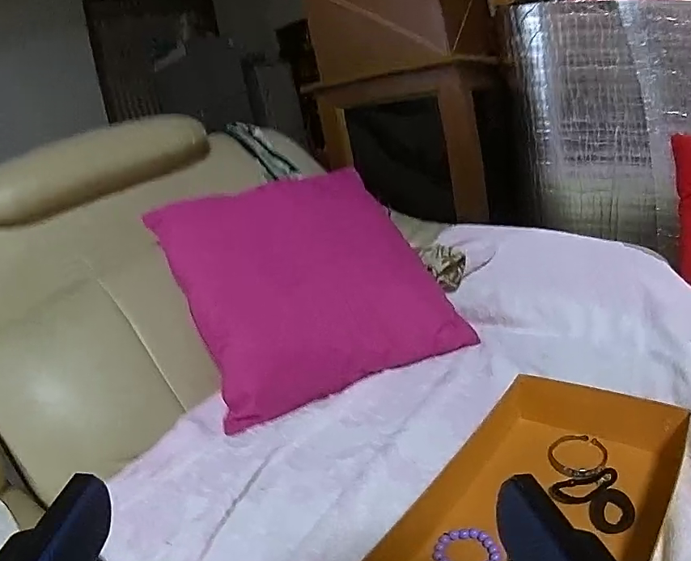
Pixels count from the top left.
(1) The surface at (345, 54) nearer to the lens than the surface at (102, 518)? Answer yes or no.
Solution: No
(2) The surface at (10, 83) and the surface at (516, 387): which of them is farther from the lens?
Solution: The surface at (10, 83)
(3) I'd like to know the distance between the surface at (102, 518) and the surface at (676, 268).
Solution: ~44.9 inches
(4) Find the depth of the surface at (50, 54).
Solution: ~137.2 inches
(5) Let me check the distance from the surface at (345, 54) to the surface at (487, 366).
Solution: ~34.2 inches
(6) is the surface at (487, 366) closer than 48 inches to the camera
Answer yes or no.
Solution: Yes
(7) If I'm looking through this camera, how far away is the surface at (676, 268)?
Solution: ~36.1 inches
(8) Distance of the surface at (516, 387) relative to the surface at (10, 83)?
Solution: ~173.6 inches
